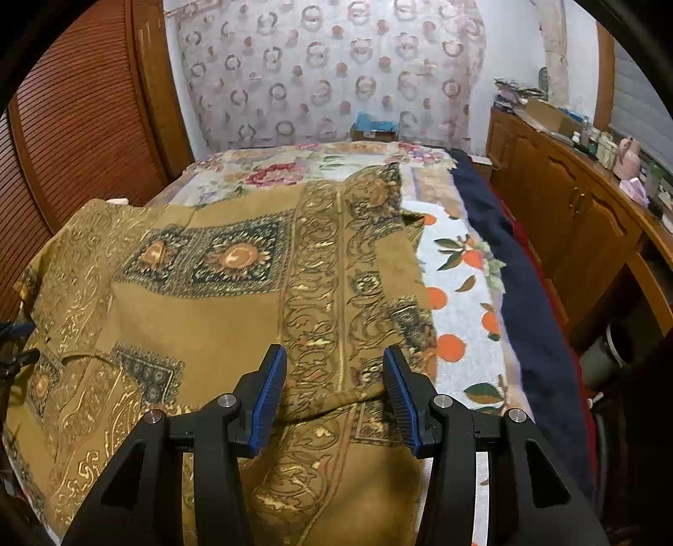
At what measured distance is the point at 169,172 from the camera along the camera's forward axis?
1.08 meters

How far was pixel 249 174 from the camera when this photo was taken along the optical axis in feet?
3.31

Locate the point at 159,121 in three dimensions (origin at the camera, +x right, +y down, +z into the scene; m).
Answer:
(-0.918, -0.875, 0.927)

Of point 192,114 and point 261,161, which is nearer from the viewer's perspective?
point 261,161

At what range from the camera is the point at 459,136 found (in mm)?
1552

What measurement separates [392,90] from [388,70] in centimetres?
16.1

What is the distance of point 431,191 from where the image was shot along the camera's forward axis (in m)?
0.81

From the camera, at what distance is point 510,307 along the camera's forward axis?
48.3 centimetres

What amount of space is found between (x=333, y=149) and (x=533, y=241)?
119.6cm

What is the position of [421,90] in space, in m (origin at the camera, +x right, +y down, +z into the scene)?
(0.603, -1.378, 1.367)

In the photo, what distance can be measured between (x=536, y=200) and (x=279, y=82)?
185.0 cm

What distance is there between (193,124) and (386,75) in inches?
62.04

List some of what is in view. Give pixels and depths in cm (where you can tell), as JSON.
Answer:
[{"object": "floral blanket", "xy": [269, 168], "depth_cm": 102.8}, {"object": "wooden cabinet", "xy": [563, 218]}, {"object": "fruit-print sheet", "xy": [458, 302]}, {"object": "dark blue cover", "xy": [517, 285], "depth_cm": 51.7}]

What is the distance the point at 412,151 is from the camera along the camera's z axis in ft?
3.49

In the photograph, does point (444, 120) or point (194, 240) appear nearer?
point (194, 240)

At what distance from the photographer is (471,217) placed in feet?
2.30

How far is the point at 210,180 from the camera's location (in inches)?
39.53
